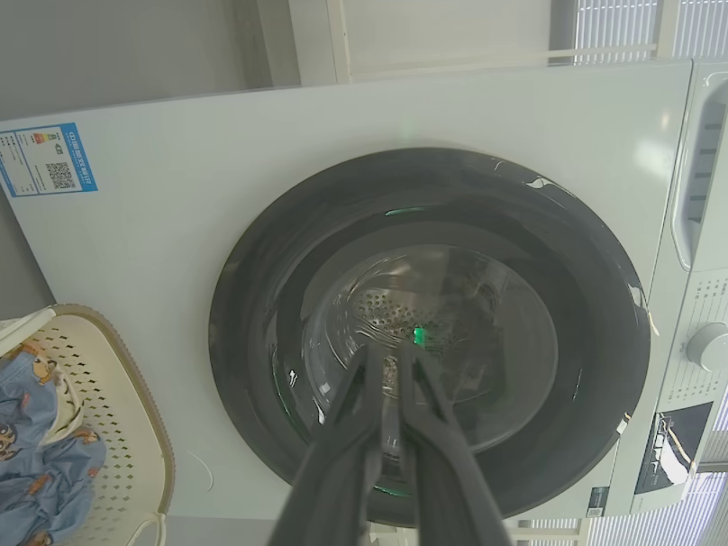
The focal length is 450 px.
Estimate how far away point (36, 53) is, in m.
0.542
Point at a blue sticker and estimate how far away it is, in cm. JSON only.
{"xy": [39, 152], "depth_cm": 44.6}
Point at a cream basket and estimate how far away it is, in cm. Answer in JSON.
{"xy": [107, 380], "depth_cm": 49.7}
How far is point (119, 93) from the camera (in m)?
0.686
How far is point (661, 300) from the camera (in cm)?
48.7
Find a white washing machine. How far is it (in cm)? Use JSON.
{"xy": [512, 218], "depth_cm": 42.7}
